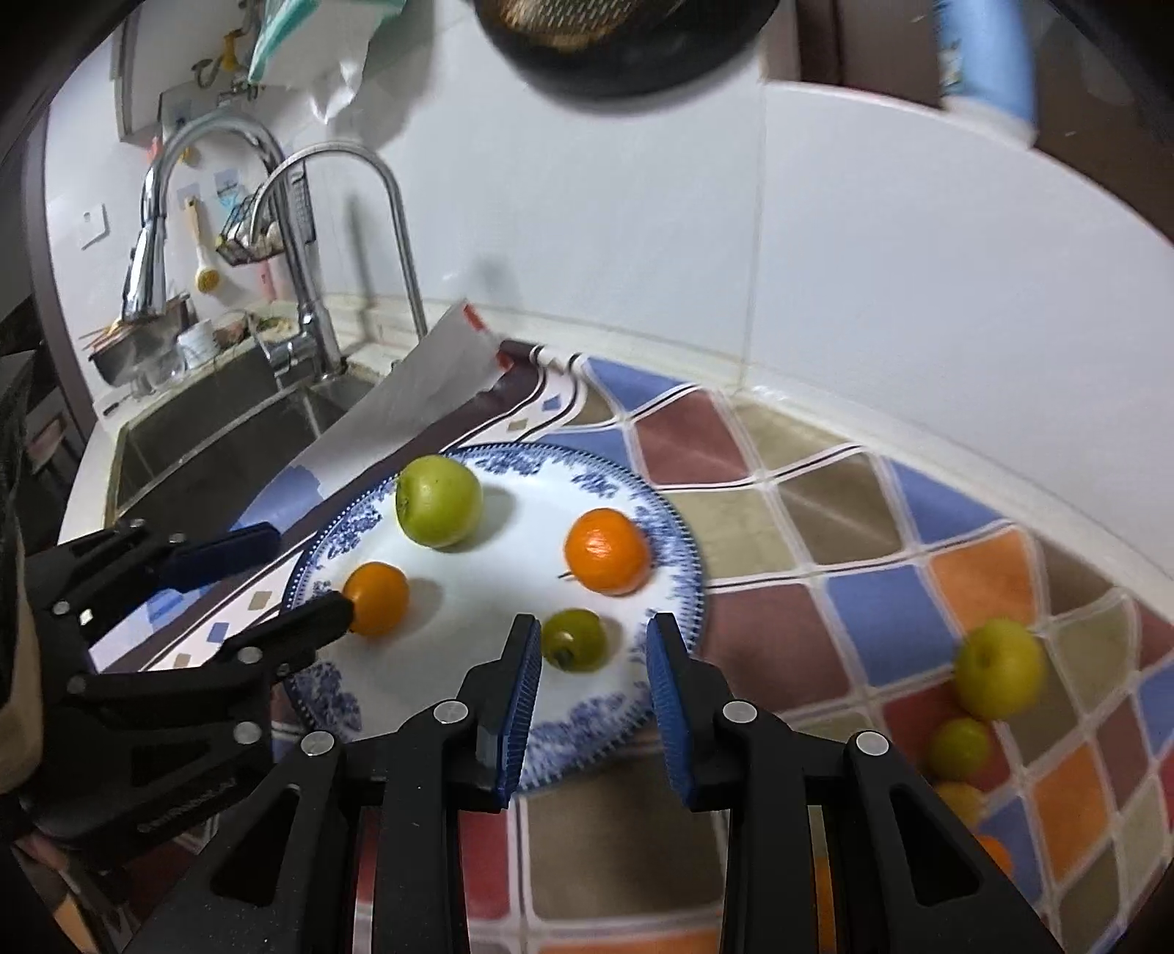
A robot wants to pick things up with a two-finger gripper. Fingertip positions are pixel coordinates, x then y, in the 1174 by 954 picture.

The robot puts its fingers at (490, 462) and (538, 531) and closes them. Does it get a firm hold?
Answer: No

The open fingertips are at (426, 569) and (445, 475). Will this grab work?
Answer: Yes

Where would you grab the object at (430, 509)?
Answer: [[411, 557], [486, 487]]

